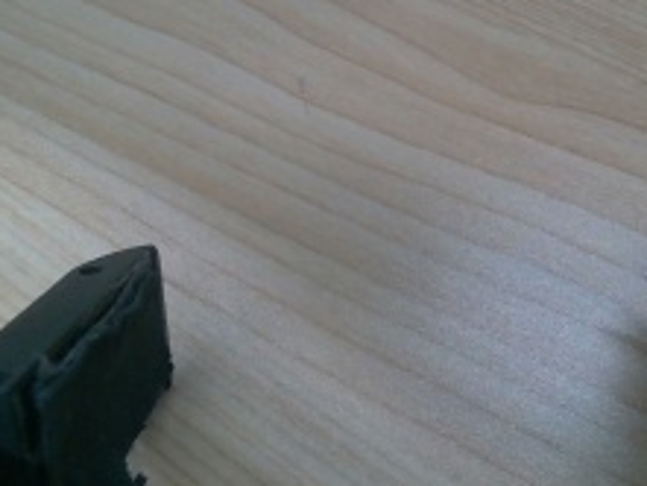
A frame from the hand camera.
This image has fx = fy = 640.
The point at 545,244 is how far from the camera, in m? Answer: I'd say 0.11 m.
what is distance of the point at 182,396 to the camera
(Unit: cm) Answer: Roughly 10 cm from the viewpoint.
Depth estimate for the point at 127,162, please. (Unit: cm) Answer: Around 12 cm.
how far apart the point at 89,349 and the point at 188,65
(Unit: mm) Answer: Roughly 83 mm in a straight line.
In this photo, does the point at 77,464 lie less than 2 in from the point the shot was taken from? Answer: no
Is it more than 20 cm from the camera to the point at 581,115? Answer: no
